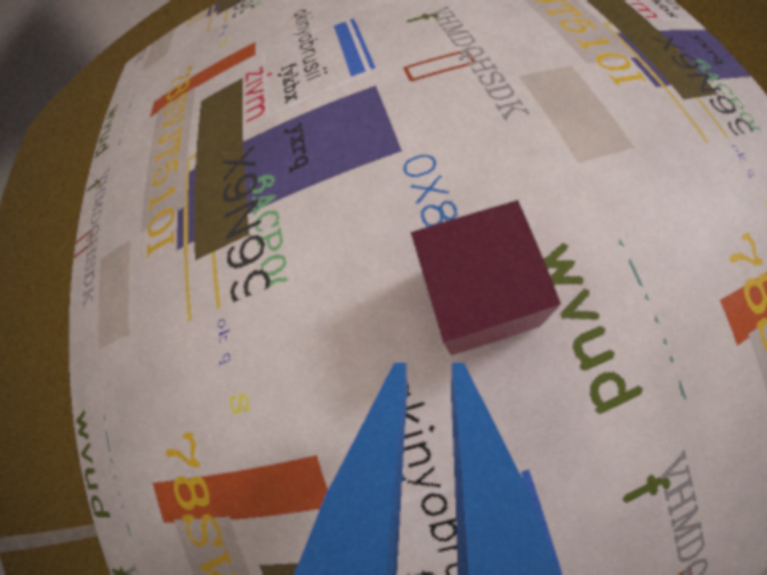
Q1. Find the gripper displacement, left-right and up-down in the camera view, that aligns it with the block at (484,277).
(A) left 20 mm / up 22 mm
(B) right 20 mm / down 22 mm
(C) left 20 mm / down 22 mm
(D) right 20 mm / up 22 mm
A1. D

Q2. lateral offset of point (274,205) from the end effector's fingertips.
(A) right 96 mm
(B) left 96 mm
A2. B

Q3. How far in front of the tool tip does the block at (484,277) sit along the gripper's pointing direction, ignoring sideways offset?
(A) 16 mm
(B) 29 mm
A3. B

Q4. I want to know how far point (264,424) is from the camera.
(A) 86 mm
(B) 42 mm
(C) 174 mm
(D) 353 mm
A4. C

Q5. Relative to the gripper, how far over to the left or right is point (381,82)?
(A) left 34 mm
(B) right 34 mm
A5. A

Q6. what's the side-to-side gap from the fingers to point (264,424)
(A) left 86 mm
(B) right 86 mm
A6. A

